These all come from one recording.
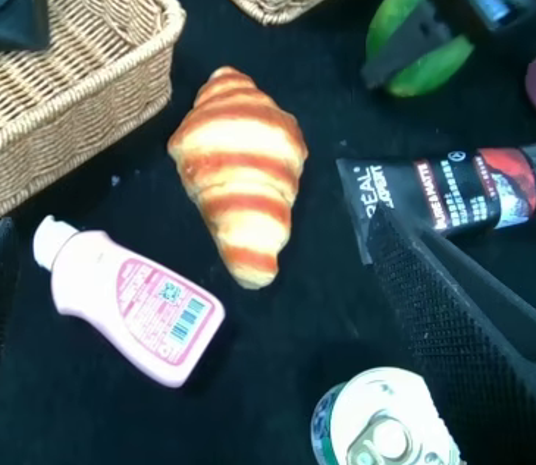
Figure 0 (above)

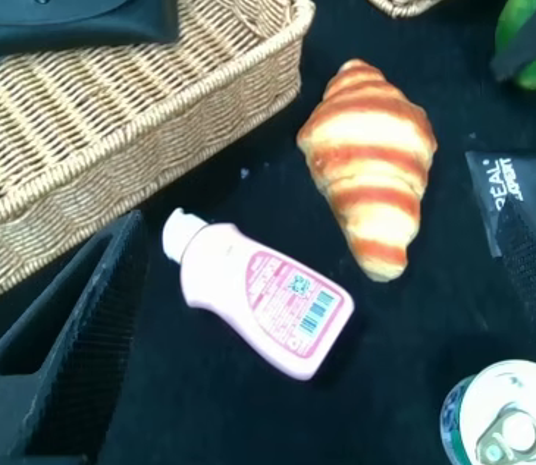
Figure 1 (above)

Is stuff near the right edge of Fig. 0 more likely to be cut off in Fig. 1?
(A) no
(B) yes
(B)
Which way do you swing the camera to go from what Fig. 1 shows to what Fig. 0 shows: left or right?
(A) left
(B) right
(B)
